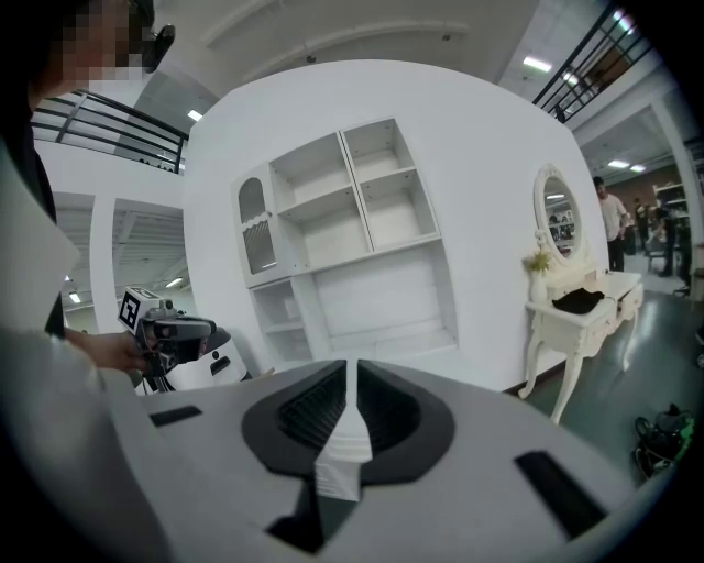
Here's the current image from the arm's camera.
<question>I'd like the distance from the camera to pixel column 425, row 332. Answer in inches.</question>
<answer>35in.</answer>
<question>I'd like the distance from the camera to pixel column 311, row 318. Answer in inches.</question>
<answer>34in.</answer>
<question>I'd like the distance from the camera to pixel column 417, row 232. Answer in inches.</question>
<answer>34in.</answer>
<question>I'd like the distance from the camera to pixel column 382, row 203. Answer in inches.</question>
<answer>35in.</answer>
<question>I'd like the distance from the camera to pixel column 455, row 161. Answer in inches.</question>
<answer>30in.</answer>
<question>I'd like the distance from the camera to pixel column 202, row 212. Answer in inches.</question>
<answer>45in.</answer>
